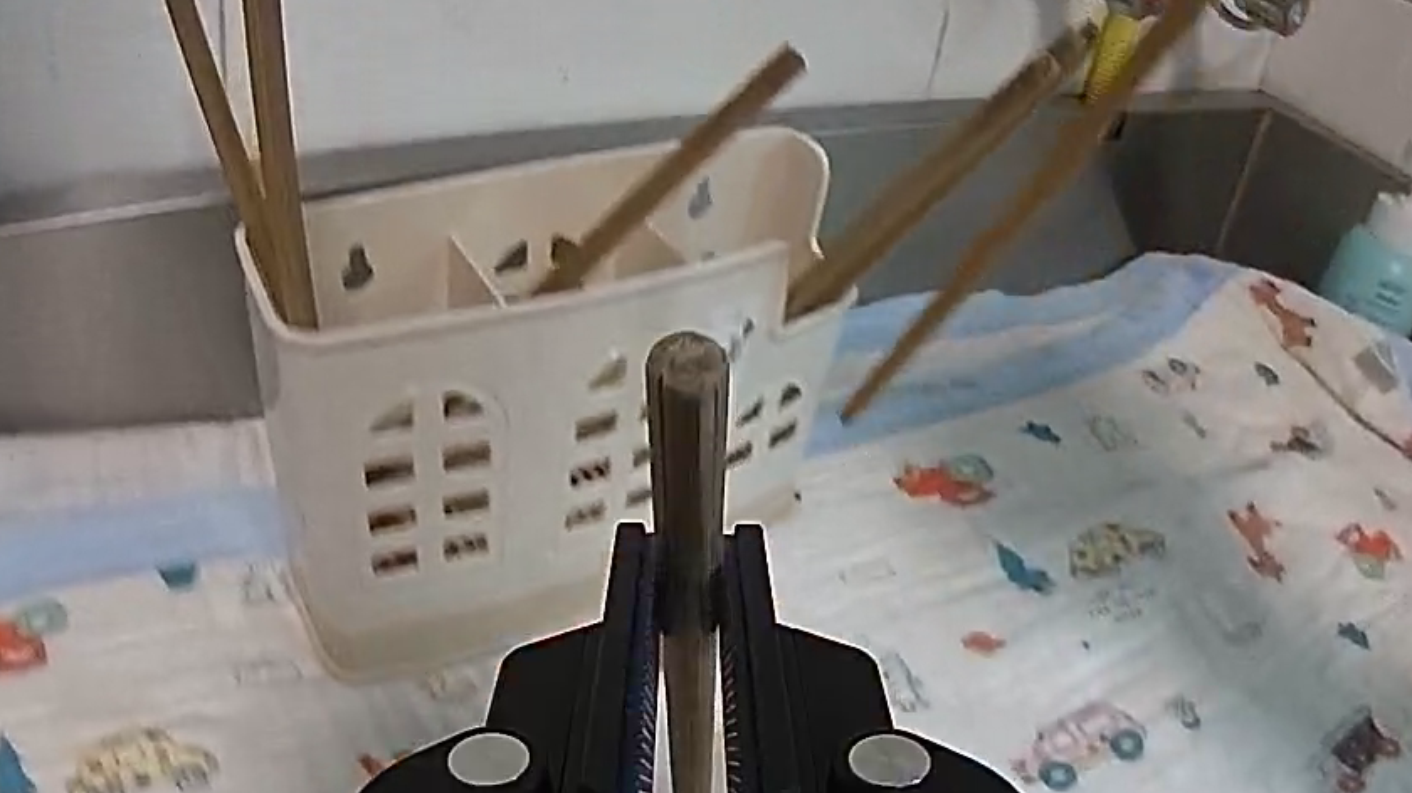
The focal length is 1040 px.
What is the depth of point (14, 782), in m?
0.245
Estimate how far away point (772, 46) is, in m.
0.451
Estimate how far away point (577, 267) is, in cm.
26.0
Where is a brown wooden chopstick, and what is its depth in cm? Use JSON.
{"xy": [619, 227], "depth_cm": 25.2}
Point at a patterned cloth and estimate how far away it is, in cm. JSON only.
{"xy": [1162, 545], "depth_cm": 41.4}
